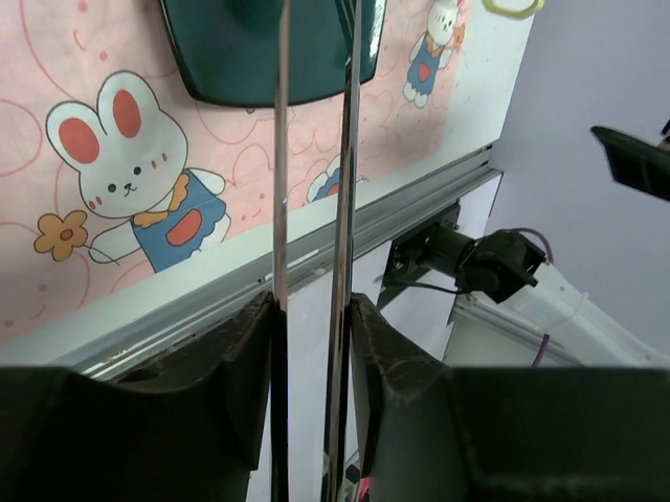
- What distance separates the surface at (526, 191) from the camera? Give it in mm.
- 761 mm.
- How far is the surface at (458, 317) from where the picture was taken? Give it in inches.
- Somewhere near 37.6 in.
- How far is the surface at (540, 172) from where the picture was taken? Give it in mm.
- It's 732 mm away.
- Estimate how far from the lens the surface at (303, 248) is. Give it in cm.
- The depth is 37.8 cm.
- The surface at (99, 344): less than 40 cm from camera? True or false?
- true
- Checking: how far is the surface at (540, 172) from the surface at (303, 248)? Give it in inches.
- It comes to 21.9 in.
